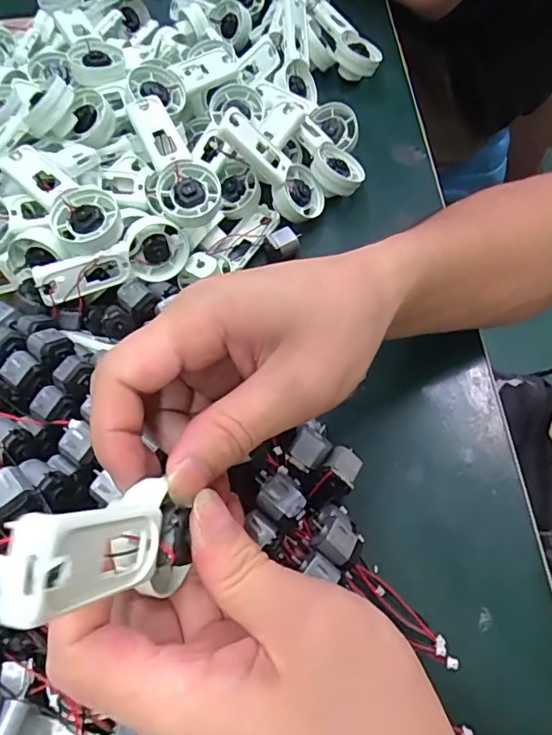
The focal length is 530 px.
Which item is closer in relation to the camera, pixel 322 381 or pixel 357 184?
pixel 322 381

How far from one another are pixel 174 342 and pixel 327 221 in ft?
0.817

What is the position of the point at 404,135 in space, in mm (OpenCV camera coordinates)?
(104, -188, 429)

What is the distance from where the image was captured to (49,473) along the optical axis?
0.792 ft

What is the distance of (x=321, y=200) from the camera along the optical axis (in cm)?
39.9

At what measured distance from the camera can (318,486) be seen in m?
0.279

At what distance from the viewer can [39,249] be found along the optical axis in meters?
0.322

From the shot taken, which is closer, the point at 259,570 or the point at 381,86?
the point at 259,570

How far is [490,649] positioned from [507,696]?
2.0cm

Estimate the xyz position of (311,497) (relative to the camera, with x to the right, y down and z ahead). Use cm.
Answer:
(1.9, 6.8, 27.9)

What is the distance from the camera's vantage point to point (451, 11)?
1.738 ft

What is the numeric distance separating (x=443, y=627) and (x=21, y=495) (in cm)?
21.5

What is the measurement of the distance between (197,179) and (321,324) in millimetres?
200

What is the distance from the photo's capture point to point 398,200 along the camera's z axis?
421mm

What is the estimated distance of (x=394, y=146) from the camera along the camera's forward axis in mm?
424

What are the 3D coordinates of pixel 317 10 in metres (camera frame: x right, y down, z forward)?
(0.036, -0.314, 0.467)

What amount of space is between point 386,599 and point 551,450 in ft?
0.812

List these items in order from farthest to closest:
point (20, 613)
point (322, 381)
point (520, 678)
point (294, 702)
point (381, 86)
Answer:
point (381, 86) > point (520, 678) > point (322, 381) > point (294, 702) > point (20, 613)

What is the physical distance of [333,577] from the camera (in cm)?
25.2

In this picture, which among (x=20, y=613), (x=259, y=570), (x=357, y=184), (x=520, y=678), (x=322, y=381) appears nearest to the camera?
(x=20, y=613)

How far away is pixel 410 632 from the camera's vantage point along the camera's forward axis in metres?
0.271

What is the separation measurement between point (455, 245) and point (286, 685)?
21.7 centimetres

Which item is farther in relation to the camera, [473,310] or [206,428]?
[473,310]
